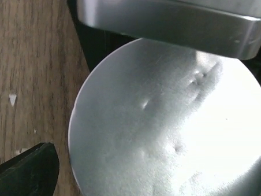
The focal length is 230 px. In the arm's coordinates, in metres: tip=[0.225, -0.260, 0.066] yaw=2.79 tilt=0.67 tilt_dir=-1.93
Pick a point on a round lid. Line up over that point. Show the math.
Round lid: pixel (170, 129)
Going straight down, the gripper lands at: (162, 156)
Offset right in the image ≈ 0.003 m
Offset up in the image ≈ 0.011 m
Image right, in the arm's axes = (cos(yaw), sin(yaw)) = (cos(2.79), sin(2.79)) = (-0.939, 0.344)
Image up, in the arm's axes = (-sin(yaw), cos(yaw)) = (-0.344, -0.939)
Move = offset right · image right + offset up · image up = 0.003 · (-0.939, 0.344) + 0.011 · (-0.344, -0.939) = (-0.007, -0.009) m
Goal = tip + move = (0.225, -0.260) + (-0.007, -0.009) = (0.218, -0.269) m
Distance to move = √((-0.007)² + (-0.009)²) = 0.011 m
Lined up before moving (within 0.02 m)? 0.011 < 0.02, so yes
